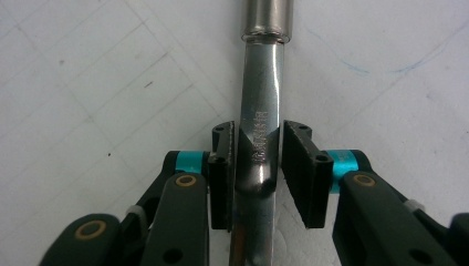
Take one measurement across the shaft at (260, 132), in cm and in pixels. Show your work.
True span ≈ 1.5 cm
Endpoints: (239, 131), (279, 134)
Apparent span = √((279 - 239)² + (134 - 131)²) = 40 px
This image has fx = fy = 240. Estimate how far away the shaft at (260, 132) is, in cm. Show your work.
Depth = focal length · true span / apparent span = 240 · 1.5 / 40 = 9.0 cm
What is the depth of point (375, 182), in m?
0.06
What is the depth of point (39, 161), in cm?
11.2
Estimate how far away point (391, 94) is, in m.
0.11
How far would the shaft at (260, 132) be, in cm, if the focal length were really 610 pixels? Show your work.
Depth = focal length · true span / apparent span = 610 · 1.5 / 40 = 22.9 cm
